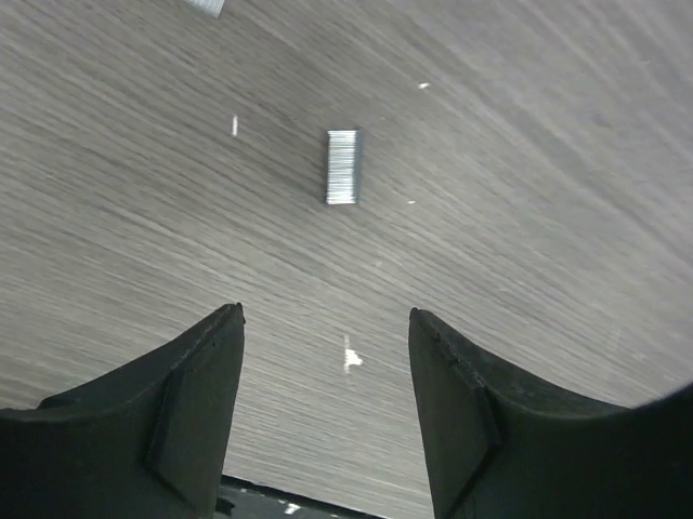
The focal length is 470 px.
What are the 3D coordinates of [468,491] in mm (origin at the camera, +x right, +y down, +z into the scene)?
(22, 43, 86)

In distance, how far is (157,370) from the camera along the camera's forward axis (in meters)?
0.090

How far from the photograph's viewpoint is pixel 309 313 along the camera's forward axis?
0.210 metres

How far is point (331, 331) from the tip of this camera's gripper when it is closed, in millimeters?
69

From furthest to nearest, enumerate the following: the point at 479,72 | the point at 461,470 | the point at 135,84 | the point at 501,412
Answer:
the point at 479,72, the point at 135,84, the point at 461,470, the point at 501,412

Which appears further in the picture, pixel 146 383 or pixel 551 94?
pixel 551 94

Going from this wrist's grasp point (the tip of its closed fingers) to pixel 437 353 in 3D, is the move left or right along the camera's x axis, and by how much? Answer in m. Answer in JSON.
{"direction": "right", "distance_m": 0.028}

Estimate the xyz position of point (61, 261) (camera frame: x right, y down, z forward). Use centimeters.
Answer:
(-11.0, 0.1, 17.6)

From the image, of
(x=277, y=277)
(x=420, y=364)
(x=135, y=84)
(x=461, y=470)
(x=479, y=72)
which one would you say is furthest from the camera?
(x=277, y=277)

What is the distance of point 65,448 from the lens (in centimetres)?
5.0

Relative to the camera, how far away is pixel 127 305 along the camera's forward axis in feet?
0.626

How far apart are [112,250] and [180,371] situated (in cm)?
10.8

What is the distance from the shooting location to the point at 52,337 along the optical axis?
0.191 metres

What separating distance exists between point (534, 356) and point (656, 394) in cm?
10.0

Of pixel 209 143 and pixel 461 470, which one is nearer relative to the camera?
pixel 461 470

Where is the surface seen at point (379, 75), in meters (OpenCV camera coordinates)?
(0.012, -0.065, 0.166)

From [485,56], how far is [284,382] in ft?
0.543

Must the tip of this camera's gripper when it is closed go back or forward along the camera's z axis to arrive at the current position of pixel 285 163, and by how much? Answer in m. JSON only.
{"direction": "forward", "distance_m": 0.026}

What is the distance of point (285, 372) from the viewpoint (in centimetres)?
22.3

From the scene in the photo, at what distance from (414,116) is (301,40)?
0.160ft

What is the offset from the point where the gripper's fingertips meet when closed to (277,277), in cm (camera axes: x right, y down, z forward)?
(-2.2, -1.1, 4.8)

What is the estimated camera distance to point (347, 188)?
18.3cm

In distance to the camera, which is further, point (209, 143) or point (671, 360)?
point (671, 360)

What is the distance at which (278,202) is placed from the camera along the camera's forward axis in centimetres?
18.2

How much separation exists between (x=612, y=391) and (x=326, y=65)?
24.6cm

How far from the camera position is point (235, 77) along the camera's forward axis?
157mm

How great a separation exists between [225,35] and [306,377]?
0.502 ft
